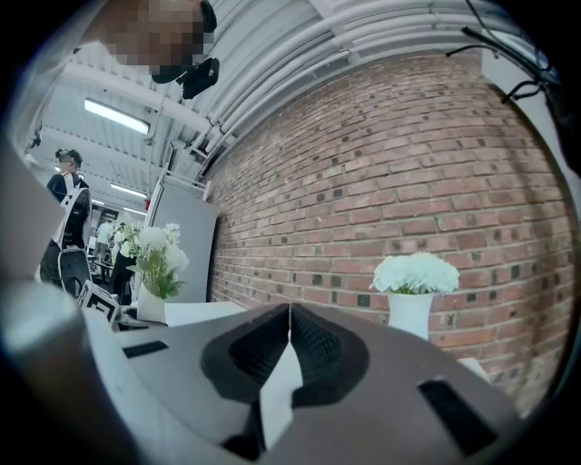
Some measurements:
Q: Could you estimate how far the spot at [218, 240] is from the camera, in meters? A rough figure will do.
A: About 1.15 meters
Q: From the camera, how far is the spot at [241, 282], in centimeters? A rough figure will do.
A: About 81 centimeters
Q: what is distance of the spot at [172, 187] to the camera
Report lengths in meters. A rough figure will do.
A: About 1.36 meters
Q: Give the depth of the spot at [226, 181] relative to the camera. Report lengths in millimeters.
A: About 1369 millimeters
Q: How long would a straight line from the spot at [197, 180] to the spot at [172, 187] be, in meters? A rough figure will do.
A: About 0.99 meters
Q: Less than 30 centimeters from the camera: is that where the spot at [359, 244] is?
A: No
